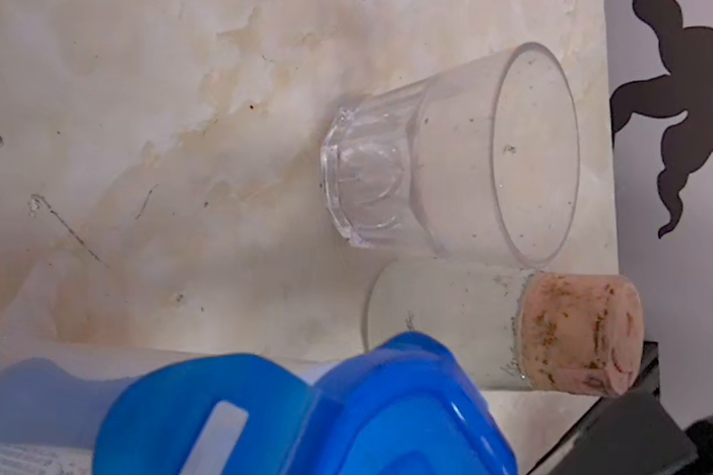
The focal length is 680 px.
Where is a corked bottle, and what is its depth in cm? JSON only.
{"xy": [531, 327], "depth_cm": 29.1}
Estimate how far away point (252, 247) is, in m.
0.292
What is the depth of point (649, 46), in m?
0.634
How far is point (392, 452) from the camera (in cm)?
11.4
